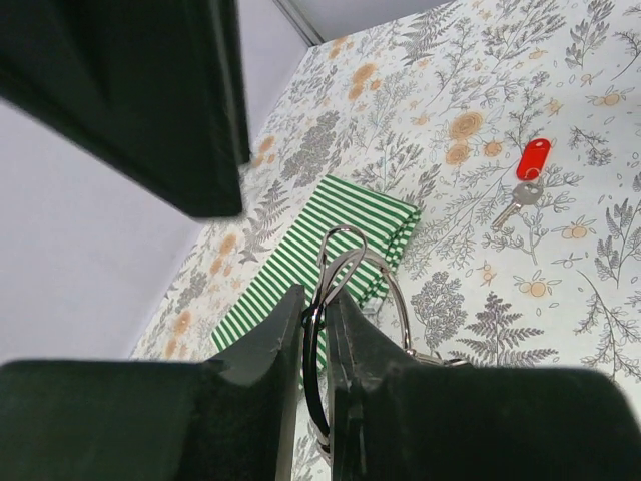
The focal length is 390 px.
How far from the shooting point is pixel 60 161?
1.984ft

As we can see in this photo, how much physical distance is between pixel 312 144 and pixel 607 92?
1.309 feet

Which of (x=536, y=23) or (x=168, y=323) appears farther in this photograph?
(x=168, y=323)

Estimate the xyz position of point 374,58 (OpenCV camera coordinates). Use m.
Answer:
(0.086, -0.314, 0.650)

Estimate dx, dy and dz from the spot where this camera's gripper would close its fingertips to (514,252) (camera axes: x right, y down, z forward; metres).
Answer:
(0.174, -0.013, 0.195)

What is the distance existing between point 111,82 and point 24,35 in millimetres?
13

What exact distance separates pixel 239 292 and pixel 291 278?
115 mm

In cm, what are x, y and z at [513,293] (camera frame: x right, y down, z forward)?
(16.1, 4.0, 32.8)

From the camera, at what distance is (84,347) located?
674mm

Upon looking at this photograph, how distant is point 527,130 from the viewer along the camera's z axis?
0.40m

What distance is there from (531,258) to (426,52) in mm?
377

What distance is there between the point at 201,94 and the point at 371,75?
2.028ft

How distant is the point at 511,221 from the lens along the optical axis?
35.9cm

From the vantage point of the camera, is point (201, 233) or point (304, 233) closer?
point (304, 233)

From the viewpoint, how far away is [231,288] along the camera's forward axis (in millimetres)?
591

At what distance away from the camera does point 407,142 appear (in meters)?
0.50

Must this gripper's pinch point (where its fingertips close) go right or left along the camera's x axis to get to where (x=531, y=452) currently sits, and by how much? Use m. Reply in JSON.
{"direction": "right", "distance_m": 0.020}

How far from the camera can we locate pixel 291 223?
1.879 feet

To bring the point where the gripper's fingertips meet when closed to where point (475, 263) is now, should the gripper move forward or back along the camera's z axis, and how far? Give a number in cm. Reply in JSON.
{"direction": "forward", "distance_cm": 21.3}

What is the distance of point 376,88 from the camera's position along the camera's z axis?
60.3 cm

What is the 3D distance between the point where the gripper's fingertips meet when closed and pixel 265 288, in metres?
0.38

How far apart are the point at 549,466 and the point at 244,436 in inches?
1.55

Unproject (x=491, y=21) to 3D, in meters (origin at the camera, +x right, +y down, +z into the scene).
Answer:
(0.222, -0.296, 0.509)

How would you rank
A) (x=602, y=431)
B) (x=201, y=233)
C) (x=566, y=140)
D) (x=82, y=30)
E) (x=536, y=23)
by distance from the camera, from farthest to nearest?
(x=201, y=233), (x=536, y=23), (x=566, y=140), (x=82, y=30), (x=602, y=431)

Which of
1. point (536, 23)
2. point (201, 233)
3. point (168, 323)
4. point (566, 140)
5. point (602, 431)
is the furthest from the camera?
point (201, 233)

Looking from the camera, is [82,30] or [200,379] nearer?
[200,379]

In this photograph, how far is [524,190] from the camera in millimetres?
366
